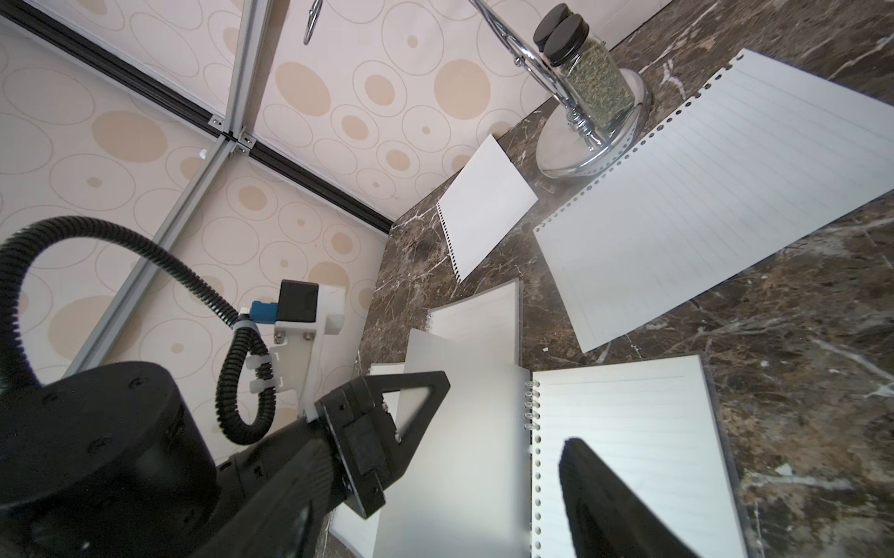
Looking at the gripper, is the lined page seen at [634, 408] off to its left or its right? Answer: I'm going with right.
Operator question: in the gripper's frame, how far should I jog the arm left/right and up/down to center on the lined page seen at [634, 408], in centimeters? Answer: Aligning the claw with the lined page seen at [634, 408] in the gripper frame takes 15.0 centimeters right and 11.0 centimeters down.
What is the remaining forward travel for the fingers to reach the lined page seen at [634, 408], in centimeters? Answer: I'd say 11.9 centimeters.
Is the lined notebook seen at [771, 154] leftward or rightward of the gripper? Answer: The answer is right.
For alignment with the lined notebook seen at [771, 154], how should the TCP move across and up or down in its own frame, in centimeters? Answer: The gripper should go 25.3 centimeters right and 6.0 centimeters up.
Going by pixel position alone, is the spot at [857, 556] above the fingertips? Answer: No.
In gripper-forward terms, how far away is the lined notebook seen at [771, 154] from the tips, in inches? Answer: Around 7.8 inches forward.
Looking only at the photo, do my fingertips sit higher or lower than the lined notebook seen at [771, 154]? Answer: The fingertips are lower in the photo.
